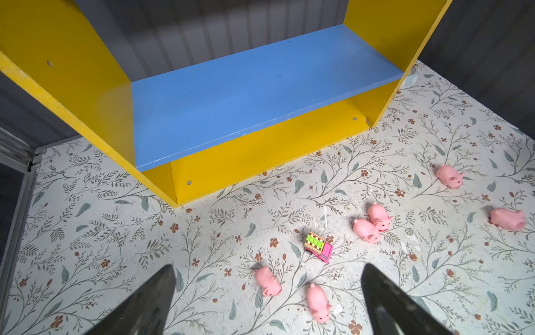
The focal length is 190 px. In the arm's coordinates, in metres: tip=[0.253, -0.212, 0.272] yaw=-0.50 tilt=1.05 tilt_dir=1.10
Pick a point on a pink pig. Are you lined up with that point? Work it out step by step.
Pink pig: pixel (267, 282)
Going straight down, the gripper lands at: (273, 292)
Error right in the image ≈ -0.008 m
Error up in the image ≈ 0.012 m
Image right, in the arm's axes = (cos(yaw), sin(yaw)) = (cos(-0.50), sin(-0.50)) = (0.878, -0.479)
Image up, in the arm's axes = (-sin(yaw), cos(yaw)) = (0.479, 0.878)
Move = error right × image right + error up × image up = -0.008 × (0.878, -0.479) + 0.012 × (0.479, 0.878) = (-0.001, 0.014) m
Target = tip + move = (0.253, -0.212) + (-0.001, 0.014) = (0.252, -0.198) m
Length of the move = √((-0.001)² + 0.014²) = 0.014 m
Lined up (within 0.02 m)? 0.014 < 0.02, so yes
